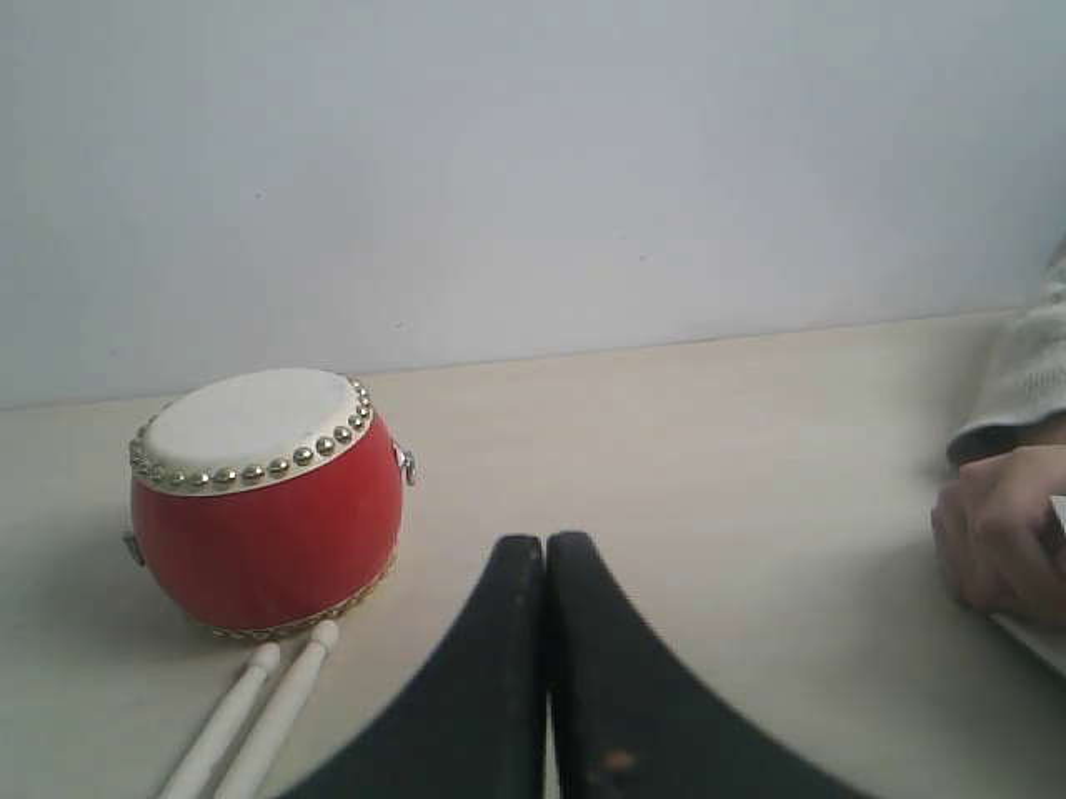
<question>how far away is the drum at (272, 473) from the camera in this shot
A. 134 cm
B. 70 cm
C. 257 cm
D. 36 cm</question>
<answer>D. 36 cm</answer>
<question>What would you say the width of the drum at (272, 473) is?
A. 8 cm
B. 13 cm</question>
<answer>B. 13 cm</answer>
